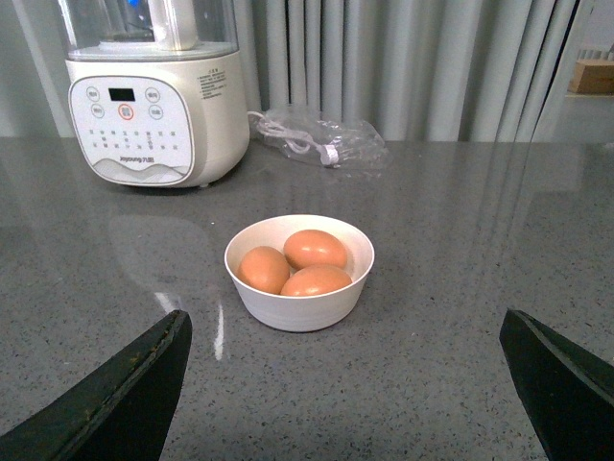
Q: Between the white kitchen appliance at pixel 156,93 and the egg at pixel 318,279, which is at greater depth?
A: I think the white kitchen appliance.
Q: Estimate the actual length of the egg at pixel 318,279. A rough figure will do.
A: Probably 5 centimeters.
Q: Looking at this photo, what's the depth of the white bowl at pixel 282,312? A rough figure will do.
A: Maybe 27 centimeters.
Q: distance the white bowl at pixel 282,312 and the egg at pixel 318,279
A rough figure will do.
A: Approximately 4 centimeters.
